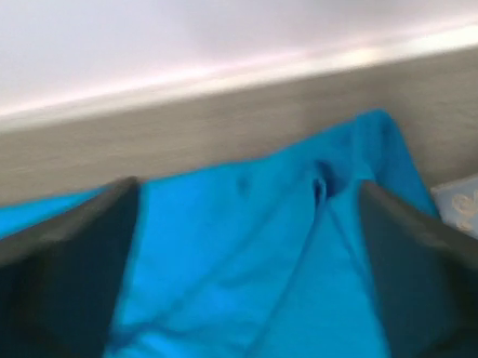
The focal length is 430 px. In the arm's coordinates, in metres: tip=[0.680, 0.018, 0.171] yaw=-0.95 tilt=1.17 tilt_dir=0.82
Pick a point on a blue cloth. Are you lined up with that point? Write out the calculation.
Blue cloth: at (247, 295)
Spot straight below the gripper: (330, 210)
Offset right in the image ≈ -0.066 m
Offset up in the image ≈ -0.053 m
Image right, in the arm's axes = (cos(yaw), sin(yaw)) = (cos(-0.95), sin(-0.95)) = (0.582, -0.813)
Image up, in the arm's axes = (-sin(yaw), cos(yaw)) = (0.813, 0.582)
Move = offset right × image right + offset up × image up = -0.066 × (0.582, -0.813) + (-0.053) × (0.813, 0.582) = (-0.082, 0.023) m
Target = tip + move = (0.680, 0.018) + (-0.082, 0.023) = (0.598, 0.041) m
Distance to move = √((-0.082)² + 0.023²) = 0.085 m
Lined up (within 0.02 m)? 0.085 ≥ 0.02, so no
